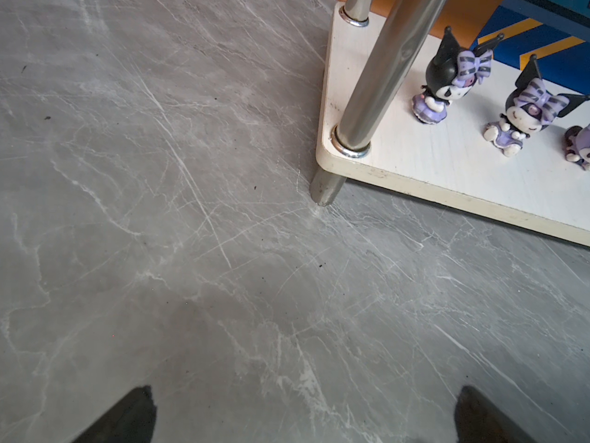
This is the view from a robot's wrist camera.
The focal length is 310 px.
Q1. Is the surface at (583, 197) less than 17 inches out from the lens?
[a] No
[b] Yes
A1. [b] Yes

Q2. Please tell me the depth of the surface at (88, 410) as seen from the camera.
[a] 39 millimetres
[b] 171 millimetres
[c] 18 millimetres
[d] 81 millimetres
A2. [b] 171 millimetres

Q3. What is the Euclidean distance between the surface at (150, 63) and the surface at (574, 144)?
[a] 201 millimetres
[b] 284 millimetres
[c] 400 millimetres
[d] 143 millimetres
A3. [c] 400 millimetres

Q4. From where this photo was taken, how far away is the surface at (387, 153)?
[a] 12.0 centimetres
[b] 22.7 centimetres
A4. [b] 22.7 centimetres

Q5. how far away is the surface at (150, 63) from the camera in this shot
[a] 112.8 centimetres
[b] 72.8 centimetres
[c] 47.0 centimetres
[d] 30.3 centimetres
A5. [d] 30.3 centimetres

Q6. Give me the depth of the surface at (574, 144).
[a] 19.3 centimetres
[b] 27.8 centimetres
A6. [b] 27.8 centimetres

